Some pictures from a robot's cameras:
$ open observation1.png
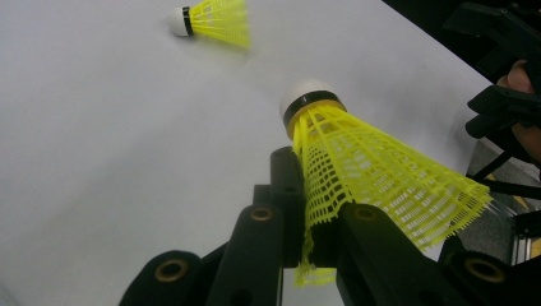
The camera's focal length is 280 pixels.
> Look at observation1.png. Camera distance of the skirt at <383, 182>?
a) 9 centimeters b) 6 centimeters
a) 9 centimeters
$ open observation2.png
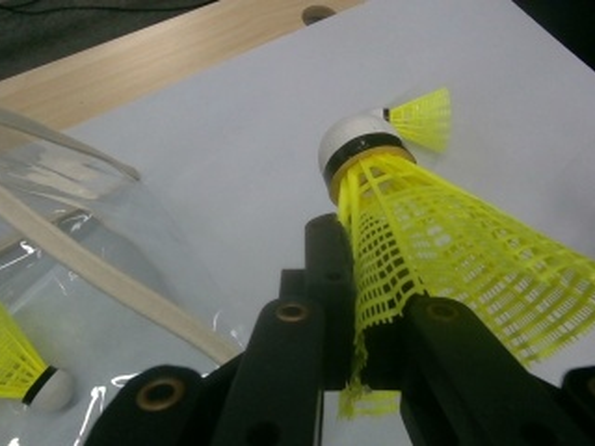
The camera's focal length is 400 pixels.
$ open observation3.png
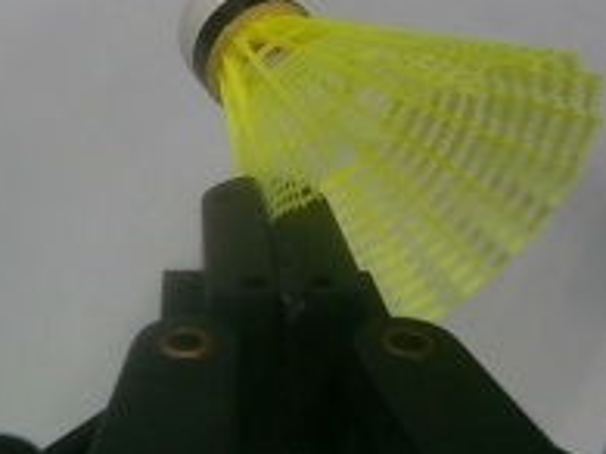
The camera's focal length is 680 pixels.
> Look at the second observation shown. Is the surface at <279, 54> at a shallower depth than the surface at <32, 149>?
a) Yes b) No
b) No
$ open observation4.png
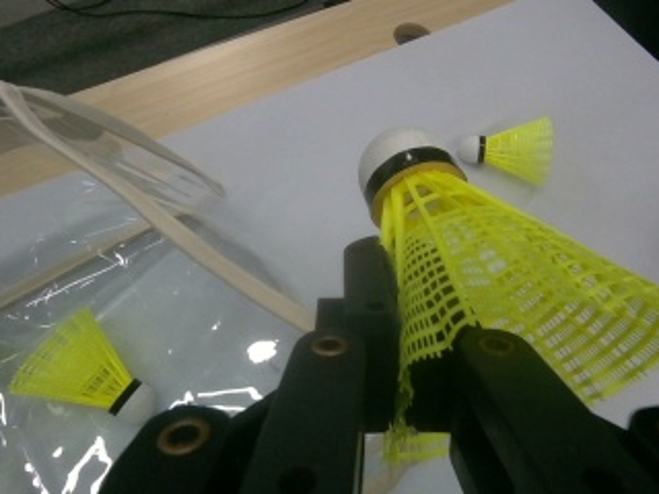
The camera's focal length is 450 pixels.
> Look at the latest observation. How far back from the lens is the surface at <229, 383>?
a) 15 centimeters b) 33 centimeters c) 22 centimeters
b) 33 centimeters
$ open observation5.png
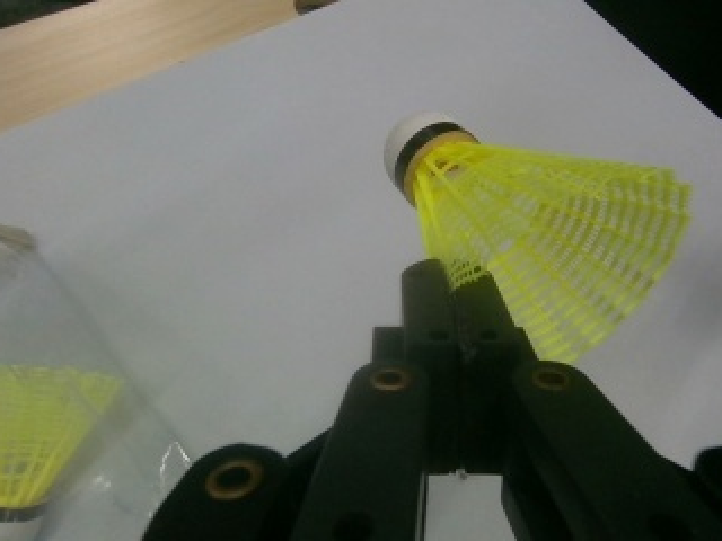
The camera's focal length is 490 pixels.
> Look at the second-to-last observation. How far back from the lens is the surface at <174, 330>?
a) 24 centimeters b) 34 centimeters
b) 34 centimeters
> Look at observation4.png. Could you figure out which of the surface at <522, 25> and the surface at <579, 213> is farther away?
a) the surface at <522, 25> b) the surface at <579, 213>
a) the surface at <522, 25>
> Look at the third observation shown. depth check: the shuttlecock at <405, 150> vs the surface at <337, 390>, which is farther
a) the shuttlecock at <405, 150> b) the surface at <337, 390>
a) the shuttlecock at <405, 150>
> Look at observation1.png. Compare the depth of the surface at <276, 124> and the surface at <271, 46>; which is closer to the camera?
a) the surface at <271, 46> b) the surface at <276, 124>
b) the surface at <276, 124>
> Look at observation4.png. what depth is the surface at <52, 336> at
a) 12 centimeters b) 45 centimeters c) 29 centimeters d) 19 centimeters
c) 29 centimeters
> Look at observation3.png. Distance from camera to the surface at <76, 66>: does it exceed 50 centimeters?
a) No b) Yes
a) No
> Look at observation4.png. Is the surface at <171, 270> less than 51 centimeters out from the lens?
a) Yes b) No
a) Yes
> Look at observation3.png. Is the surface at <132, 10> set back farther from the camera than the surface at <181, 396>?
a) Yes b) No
a) Yes
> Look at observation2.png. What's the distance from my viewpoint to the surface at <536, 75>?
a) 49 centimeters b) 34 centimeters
a) 49 centimeters
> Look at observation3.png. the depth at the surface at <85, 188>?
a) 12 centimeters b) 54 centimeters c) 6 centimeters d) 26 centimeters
d) 26 centimeters
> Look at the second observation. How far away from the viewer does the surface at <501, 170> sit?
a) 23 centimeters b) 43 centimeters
b) 43 centimeters
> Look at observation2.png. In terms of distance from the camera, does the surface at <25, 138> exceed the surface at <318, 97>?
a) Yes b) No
b) No
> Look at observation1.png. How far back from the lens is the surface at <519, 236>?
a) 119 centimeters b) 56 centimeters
a) 119 centimeters
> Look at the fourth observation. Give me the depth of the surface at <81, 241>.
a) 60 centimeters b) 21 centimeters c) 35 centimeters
c) 35 centimeters
